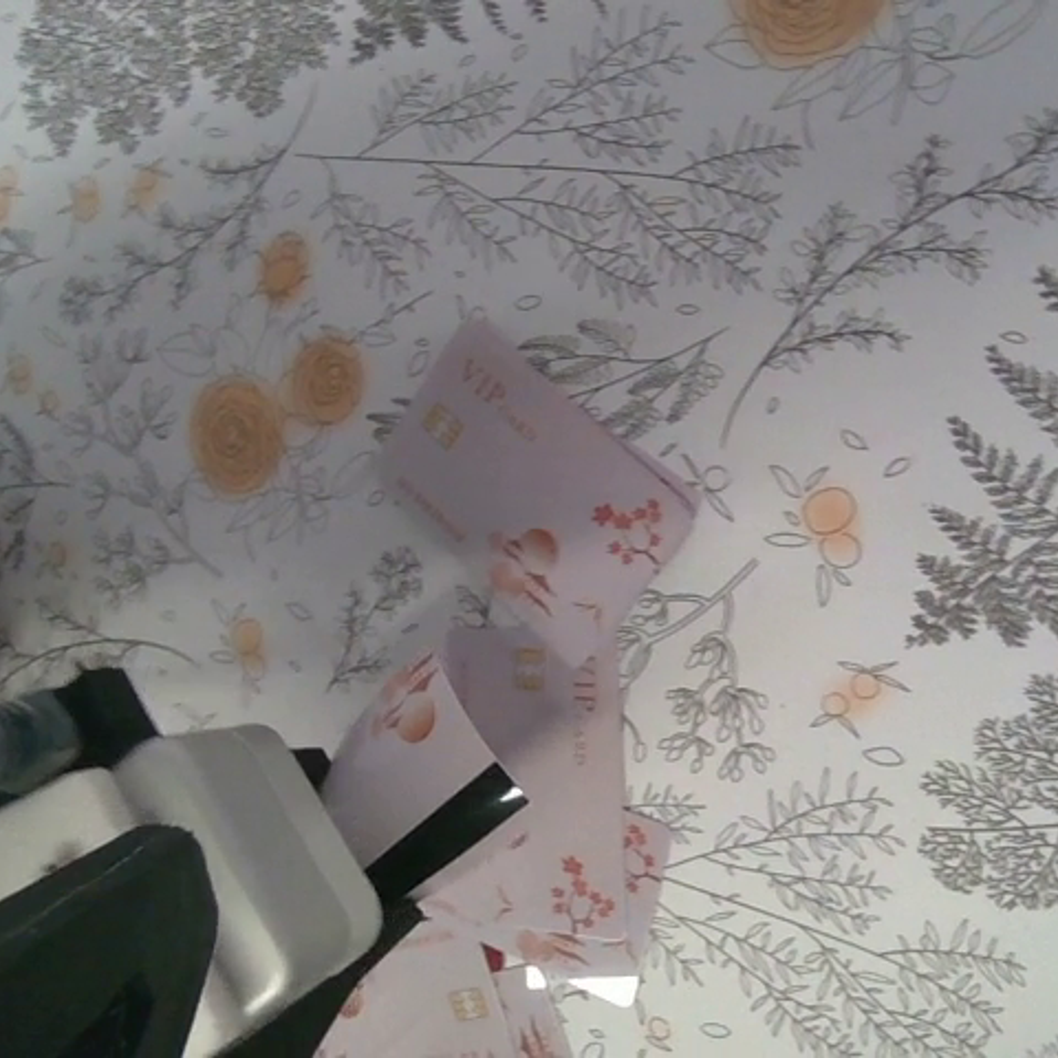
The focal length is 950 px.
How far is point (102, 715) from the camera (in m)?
0.132
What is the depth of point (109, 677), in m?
0.135
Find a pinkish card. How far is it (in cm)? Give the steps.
Position in the image: (563, 512)
Opposite edges: (468, 564), (590, 416)
Size in pixels = √((590 − 468)² + (564 − 416)²) = 192 px
Real size ≈ 5.5 cm
Depth = focal length × real size ÷ size in pixels = 950 × 5.5 ÷ 192 = 27.2 cm
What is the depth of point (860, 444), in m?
0.230
